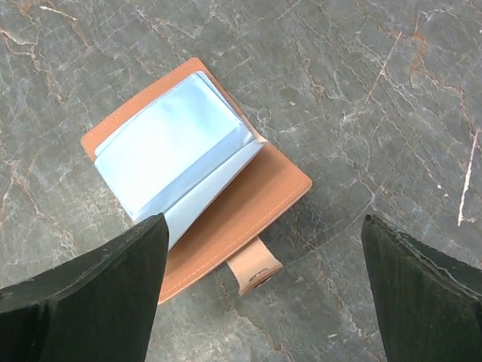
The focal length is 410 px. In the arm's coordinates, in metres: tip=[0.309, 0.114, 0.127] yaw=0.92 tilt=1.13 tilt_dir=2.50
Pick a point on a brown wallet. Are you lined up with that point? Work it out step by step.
Brown wallet: pixel (271, 184)
Where the gripper would land if it went straight down: (269, 246)
Error right in the picture ≈ 0.002 m
Error up in the picture ≈ 0.029 m
Picture right, in the arm's axes = (cos(yaw), sin(yaw)) = (cos(0.92), sin(0.92)) = (0.606, 0.796)
Picture up, in the arm's axes = (-sin(yaw), cos(yaw)) = (-0.796, 0.606)
Move = error right * picture right + error up * picture up = 0.002 * (0.606, 0.796) + 0.029 * (-0.796, 0.606) = (-0.022, 0.019) m
New position = tip + move = (0.309, 0.114) + (-0.022, 0.019) = (0.287, 0.133) m
Length of the move = sqrt((-0.022)^2 + 0.019^2) = 0.029 m
Lined up (within 0.02 m)? 0.029 >= 0.02, so no
